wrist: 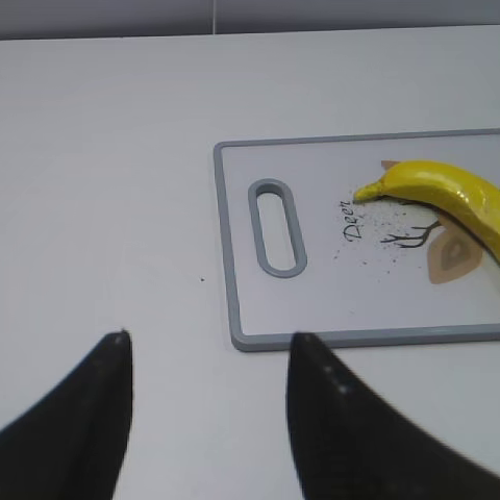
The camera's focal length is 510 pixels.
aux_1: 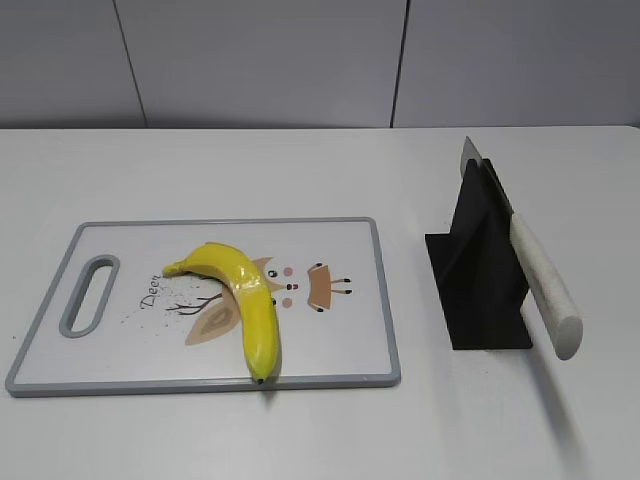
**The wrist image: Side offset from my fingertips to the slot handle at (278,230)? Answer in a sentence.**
For the fingers to line up with the slot handle at (278,230), the hand should shift 6cm right.

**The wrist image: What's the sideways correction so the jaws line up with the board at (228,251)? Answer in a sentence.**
Centering the tool tip on the board at (228,251) calls for a sideways translation of 2cm right.

